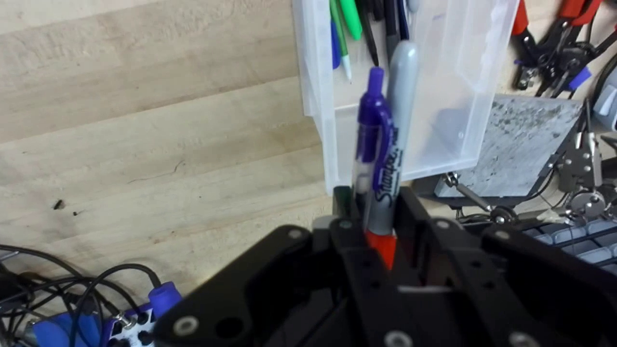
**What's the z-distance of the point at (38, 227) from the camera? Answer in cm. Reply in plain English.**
Seen from the camera, the point at (38, 227) lies at a depth of 41.9 centimetres.

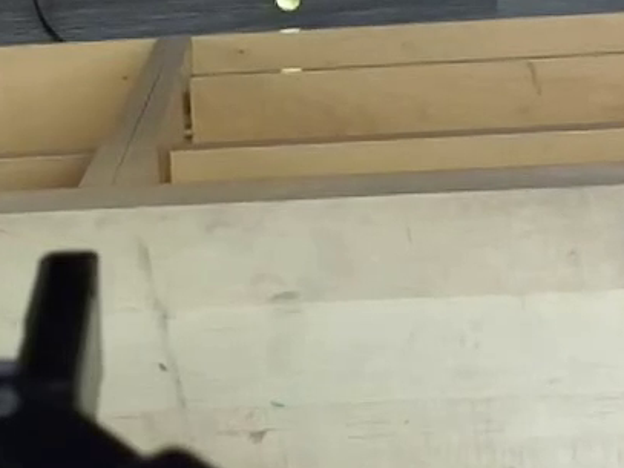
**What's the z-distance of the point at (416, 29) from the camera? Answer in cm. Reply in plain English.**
Seen from the camera, the point at (416, 29) lies at a depth of 125.2 centimetres.

